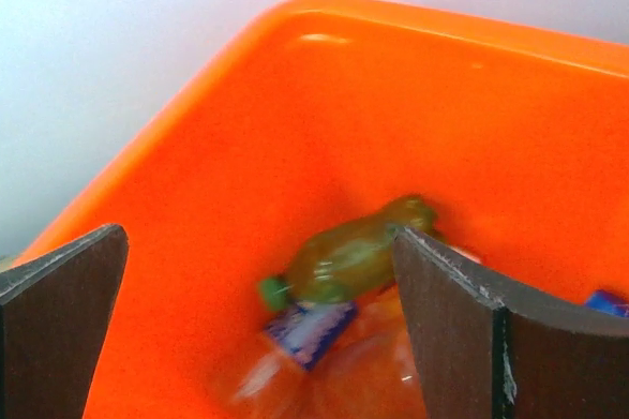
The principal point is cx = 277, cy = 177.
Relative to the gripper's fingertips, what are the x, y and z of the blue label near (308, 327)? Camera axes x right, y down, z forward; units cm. (3.2, 10.7, 24.3)
